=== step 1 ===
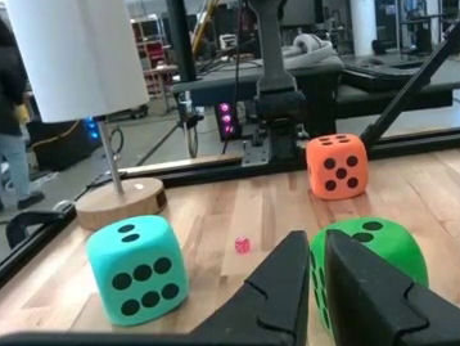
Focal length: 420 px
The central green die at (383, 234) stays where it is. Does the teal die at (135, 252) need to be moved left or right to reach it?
right
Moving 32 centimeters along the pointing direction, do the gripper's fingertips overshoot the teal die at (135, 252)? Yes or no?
yes
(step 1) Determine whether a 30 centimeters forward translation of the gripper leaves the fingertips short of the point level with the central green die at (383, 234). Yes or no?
no
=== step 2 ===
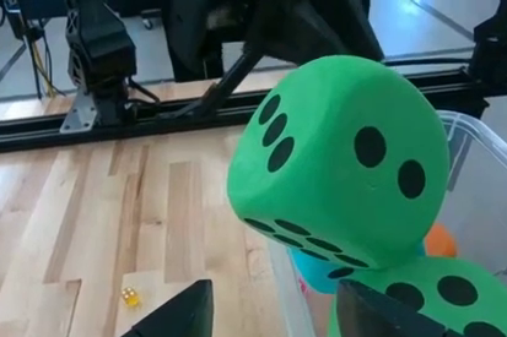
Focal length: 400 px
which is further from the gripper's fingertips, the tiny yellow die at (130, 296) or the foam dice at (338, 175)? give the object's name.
the tiny yellow die
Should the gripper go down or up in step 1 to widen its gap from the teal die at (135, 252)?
up
